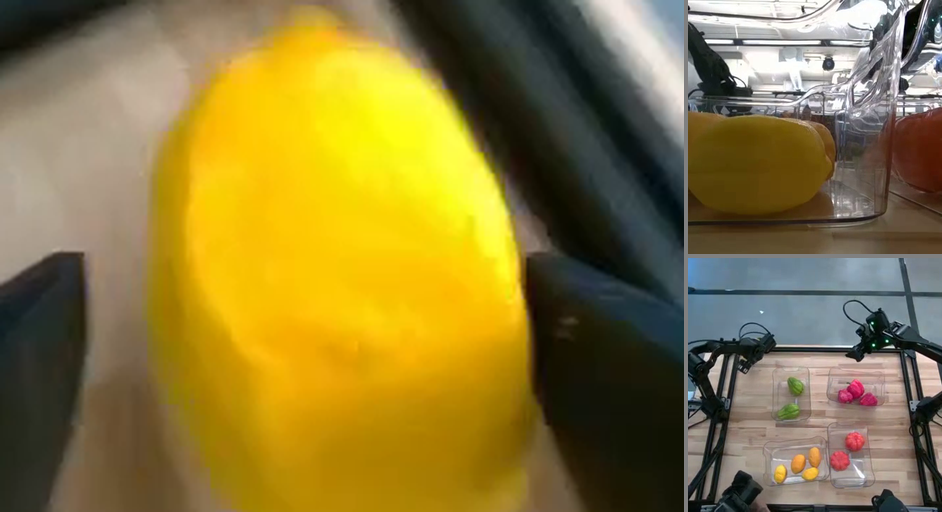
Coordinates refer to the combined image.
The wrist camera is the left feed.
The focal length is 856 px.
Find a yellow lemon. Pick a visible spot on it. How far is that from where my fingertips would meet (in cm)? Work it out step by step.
Where the fingertips would meet: pixel (315, 297), depth ≈ 11.0 cm
Yellow lemon: pixel (343, 300), depth ≈ 8.6 cm
Forward = object depth - fingertip depth = 8.6 - 11.0 = -2.4 cm
Right of the fingertips ≈ 0.1 cm
Down from the fingertips ≈ -0.4 cm
Total distance = √(forward² + right² + down²) = √((-2.4)² + 0.1² + (-0.4)²) = 2.4 cm
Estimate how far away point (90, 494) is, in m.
0.12
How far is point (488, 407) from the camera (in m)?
0.09
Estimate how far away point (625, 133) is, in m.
0.13
